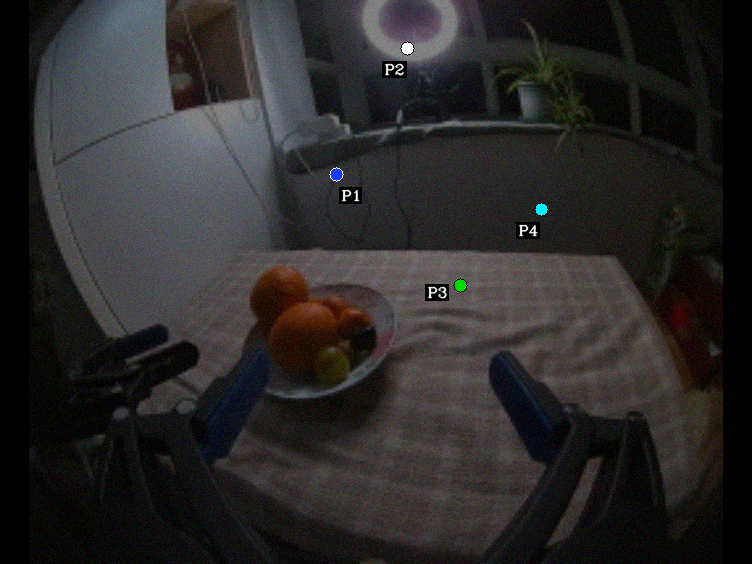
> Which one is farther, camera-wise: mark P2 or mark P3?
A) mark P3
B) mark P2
B)
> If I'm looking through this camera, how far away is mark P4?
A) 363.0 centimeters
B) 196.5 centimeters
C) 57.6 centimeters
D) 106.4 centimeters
C)
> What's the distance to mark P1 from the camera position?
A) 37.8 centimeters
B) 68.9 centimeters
B)
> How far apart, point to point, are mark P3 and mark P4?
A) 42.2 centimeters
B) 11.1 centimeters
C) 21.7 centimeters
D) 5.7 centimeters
A)
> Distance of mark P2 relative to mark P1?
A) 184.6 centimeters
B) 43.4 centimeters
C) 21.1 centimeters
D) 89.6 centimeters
B)
